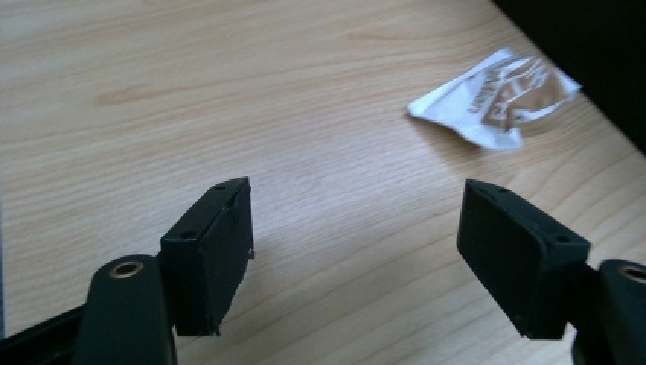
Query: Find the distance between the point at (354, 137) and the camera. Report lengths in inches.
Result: 5.5 inches
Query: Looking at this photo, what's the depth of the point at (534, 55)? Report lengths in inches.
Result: 6.7 inches
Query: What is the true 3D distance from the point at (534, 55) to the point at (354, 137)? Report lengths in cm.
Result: 11.2 centimetres
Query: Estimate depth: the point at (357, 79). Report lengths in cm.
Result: 15.3 centimetres
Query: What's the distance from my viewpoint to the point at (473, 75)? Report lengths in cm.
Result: 14.6 centimetres
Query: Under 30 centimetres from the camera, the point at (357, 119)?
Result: yes
